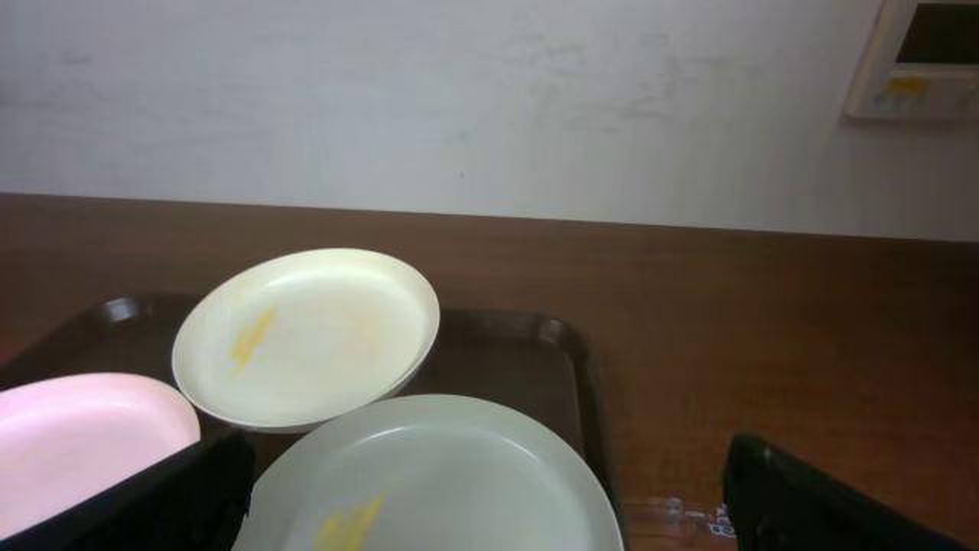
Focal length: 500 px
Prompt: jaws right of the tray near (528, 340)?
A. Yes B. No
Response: B. No

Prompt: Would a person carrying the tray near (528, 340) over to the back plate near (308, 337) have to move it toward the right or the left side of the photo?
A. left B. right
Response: A. left

